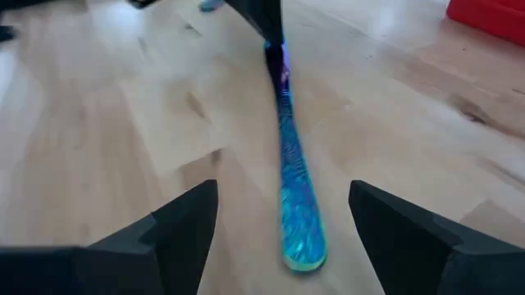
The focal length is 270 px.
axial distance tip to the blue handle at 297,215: 8 mm
